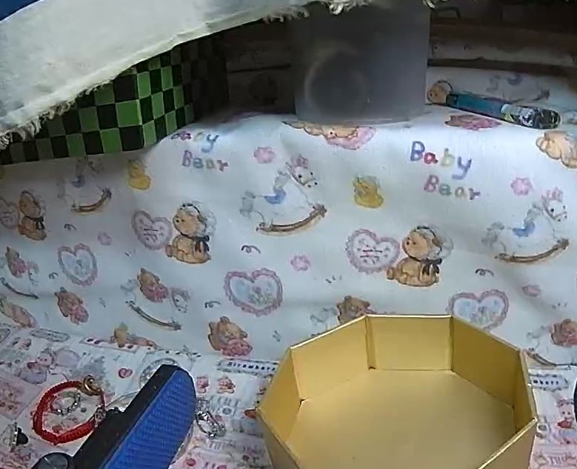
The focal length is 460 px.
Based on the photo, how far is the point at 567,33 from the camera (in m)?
0.29

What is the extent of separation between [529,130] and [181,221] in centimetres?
19.7

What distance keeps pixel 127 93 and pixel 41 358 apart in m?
0.20

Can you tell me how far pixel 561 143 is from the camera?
0.19 meters

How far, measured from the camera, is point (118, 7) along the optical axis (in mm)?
179

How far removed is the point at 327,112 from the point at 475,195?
0.294 feet

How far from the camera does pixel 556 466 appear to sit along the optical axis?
0.556 feet

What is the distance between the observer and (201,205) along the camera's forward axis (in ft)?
0.83

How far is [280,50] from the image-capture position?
0.32 m

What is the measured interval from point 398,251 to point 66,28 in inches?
7.82

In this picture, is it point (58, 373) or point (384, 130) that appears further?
point (58, 373)

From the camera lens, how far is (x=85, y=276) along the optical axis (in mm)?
294

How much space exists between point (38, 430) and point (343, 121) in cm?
25.2

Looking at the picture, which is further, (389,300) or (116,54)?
(389,300)

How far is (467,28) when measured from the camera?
304mm

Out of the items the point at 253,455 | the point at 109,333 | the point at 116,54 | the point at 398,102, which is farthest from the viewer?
the point at 109,333

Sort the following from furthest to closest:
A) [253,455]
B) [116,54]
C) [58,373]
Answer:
[58,373] > [253,455] > [116,54]

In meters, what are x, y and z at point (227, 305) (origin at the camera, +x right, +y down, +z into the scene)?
(-0.038, 0.043, 0.274)

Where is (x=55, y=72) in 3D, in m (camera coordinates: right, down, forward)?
(-0.103, -0.067, 0.169)

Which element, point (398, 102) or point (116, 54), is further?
point (398, 102)

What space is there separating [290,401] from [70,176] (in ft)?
0.62

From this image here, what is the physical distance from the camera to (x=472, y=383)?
0.744 ft

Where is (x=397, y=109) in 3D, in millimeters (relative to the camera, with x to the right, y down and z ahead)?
(57, -67, 231)
